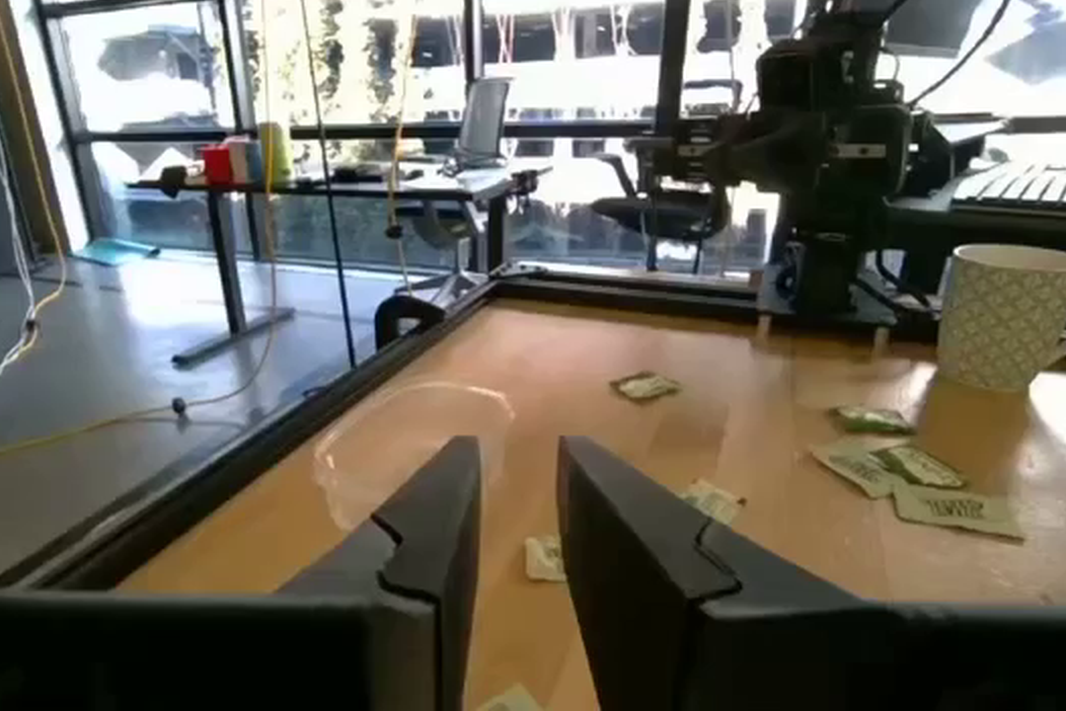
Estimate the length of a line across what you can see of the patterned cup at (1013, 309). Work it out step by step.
True size ~ 12.3 cm
Edge pixels: (1013, 246), (1013, 389)
Size in the image = 389 - 246 = 143 px
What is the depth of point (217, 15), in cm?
344.9
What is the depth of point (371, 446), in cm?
45.8
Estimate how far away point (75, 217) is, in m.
4.07
